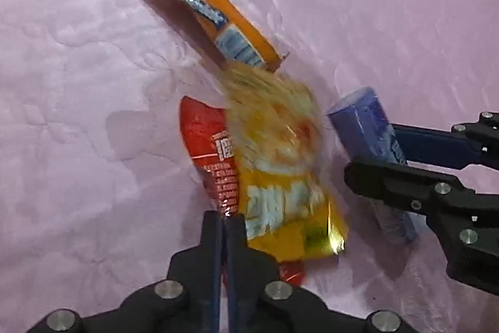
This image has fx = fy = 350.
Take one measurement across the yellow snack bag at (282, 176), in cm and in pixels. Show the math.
True size ≈ 9.5 cm
Opposite edges: (255, 67), (303, 258)
Apparent size = √((303 - 255)² + (258 - 67)²) = 197 px
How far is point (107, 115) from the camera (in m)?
0.176
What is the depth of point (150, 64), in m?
0.194
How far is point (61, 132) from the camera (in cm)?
16.8
